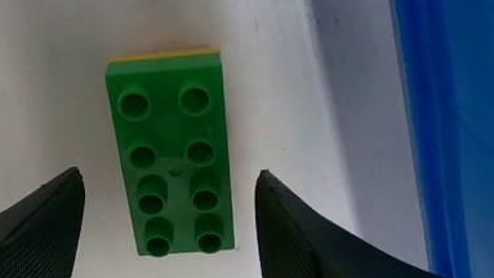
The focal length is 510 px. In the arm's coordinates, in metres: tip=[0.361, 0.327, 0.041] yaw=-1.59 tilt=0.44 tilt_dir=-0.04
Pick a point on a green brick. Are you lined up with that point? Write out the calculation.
Green brick: at (167, 97)
Where the gripper would land: (167, 180)
Offset right in the image: about 0.001 m
Offset up in the image: about 0.026 m
Image right, in the arm's axes = (cos(yaw), sin(yaw)) = (cos(-1.59), sin(-1.59)) = (-0.019, -1.000)
Image up, in the arm's axes = (-sin(yaw), cos(yaw)) = (1.000, -0.019)
Move = offset right * image right + offset up * image up = 0.001 * (-0.019, -1.000) + 0.026 * (1.000, -0.019) = (0.026, -0.001) m
New position = tip + move = (0.361, 0.327) + (0.026, -0.001) = (0.387, 0.326) m
Length of the move = sqrt(0.026^2 + (-0.001)^2) = 0.026 m
Lined up (within 0.02 m)? 0.026 >= 0.02, so no
